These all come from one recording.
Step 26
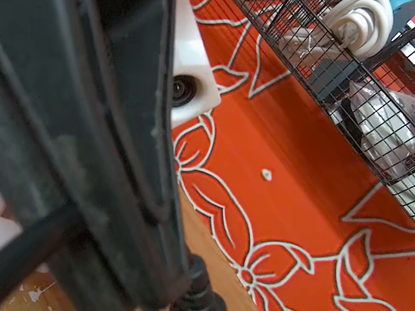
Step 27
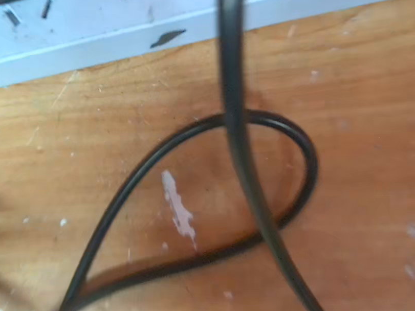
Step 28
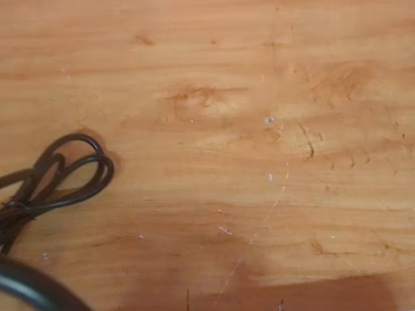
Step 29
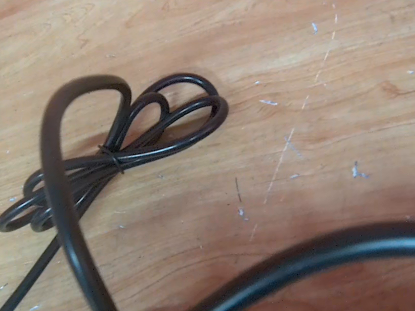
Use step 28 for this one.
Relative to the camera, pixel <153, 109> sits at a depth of 25.4 centimetres.
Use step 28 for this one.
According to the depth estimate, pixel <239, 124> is 25.5 centimetres from the camera.
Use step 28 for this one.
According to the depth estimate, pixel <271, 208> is 22.4 centimetres from the camera.
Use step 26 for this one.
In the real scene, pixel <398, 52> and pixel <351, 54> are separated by 14.7 centimetres, point to point.
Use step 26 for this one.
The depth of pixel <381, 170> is 44.1 centimetres.
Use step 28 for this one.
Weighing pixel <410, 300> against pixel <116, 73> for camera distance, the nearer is pixel <410, 300>.
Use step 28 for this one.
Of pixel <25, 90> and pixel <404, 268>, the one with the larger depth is pixel <25, 90>.
